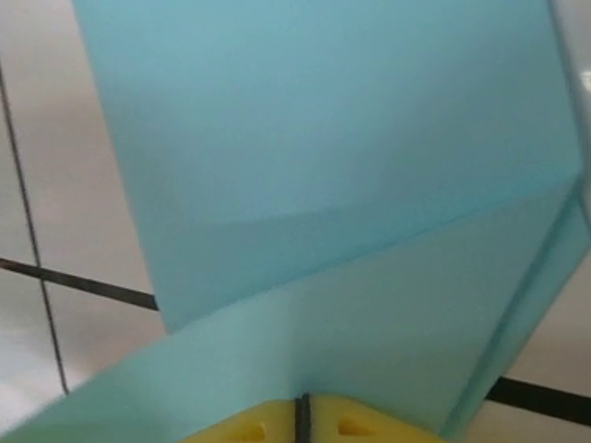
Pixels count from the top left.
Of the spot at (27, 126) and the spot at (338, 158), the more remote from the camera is the spot at (27, 126).
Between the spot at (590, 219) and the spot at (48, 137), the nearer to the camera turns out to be the spot at (590, 219).
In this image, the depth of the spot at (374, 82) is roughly 9cm.
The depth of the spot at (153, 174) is 13cm.
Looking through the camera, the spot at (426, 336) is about 9cm away.
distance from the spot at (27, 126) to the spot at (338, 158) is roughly 11cm
